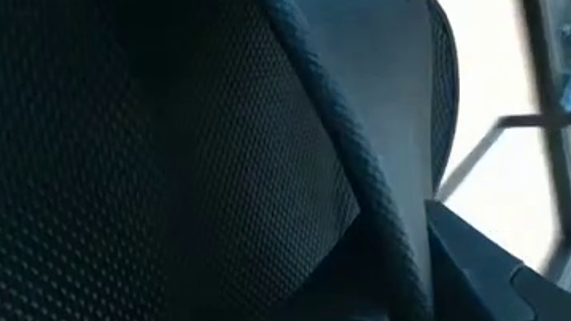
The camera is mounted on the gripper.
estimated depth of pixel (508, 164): 41.0 cm.
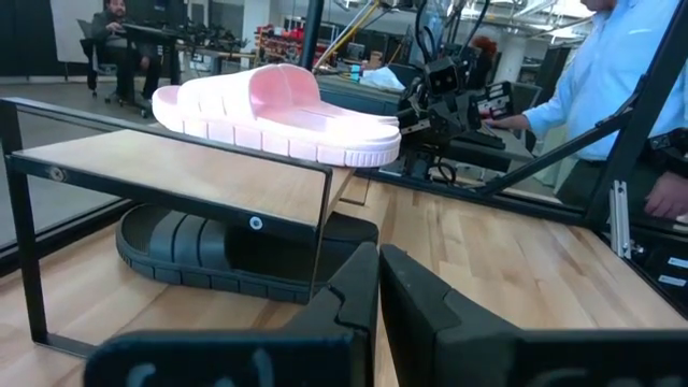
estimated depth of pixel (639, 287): 46.8 cm.
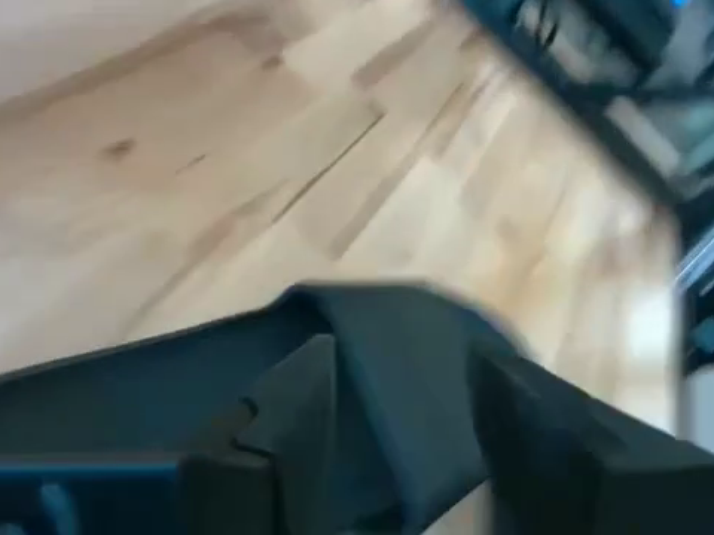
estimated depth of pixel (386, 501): 21.2 cm.
